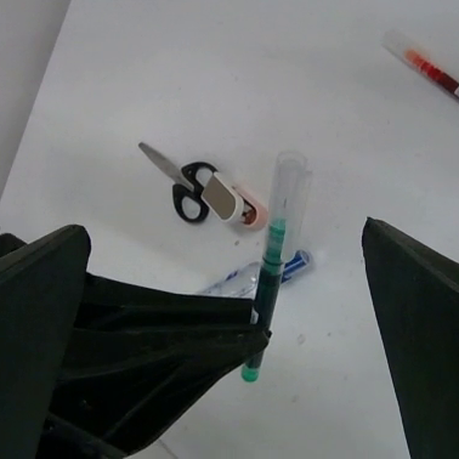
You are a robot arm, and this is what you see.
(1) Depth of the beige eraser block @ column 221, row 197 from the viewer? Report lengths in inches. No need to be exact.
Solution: 17
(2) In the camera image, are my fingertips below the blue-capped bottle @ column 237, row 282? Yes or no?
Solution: No
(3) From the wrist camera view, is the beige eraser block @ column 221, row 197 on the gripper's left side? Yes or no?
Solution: Yes
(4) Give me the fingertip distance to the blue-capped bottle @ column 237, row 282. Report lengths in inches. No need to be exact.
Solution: 11
